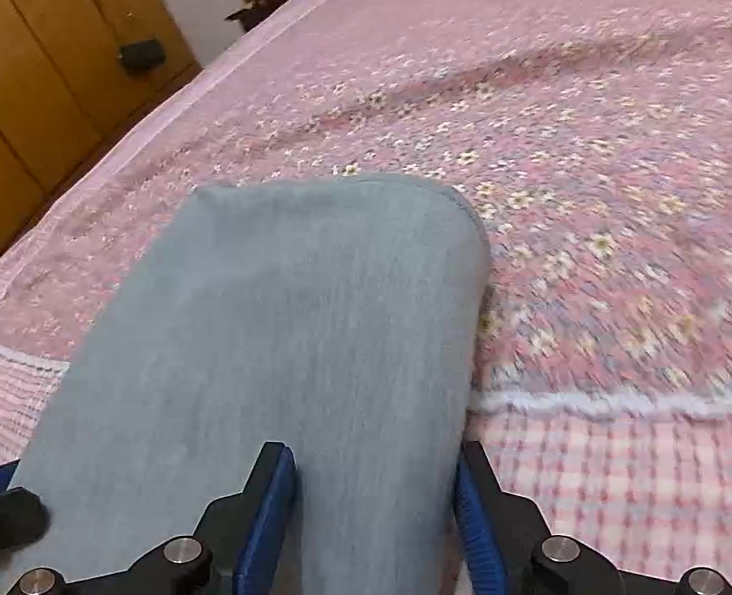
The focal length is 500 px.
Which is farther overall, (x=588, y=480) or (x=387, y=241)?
(x=387, y=241)

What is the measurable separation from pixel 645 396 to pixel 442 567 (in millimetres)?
80

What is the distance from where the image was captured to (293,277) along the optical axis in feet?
0.551

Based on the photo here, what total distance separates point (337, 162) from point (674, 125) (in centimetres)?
19.5

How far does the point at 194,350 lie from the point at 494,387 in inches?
4.19

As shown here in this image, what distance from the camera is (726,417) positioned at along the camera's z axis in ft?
0.380

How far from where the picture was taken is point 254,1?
5.538 feet

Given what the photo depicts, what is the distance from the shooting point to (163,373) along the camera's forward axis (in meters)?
0.175

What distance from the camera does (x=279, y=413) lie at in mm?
141

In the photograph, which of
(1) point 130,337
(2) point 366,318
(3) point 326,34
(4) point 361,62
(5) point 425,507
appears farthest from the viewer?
(3) point 326,34

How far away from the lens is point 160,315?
0.193 metres

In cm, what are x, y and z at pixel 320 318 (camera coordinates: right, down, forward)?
(-1.4, 0.6, 15.3)

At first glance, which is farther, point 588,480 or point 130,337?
point 130,337

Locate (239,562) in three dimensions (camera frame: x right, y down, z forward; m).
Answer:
(-0.022, 0.046, 0.076)

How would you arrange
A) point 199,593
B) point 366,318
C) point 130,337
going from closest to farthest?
point 199,593
point 366,318
point 130,337

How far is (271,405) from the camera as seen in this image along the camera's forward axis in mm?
144

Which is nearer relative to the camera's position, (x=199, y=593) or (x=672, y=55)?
(x=199, y=593)

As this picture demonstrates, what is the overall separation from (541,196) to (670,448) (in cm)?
12.5

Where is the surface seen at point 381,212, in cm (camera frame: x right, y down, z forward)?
(0.5, -2.8, 16.5)

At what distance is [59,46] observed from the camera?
5.998 feet

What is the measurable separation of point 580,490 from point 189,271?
0.167m

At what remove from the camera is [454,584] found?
116mm

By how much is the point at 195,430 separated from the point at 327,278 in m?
0.066
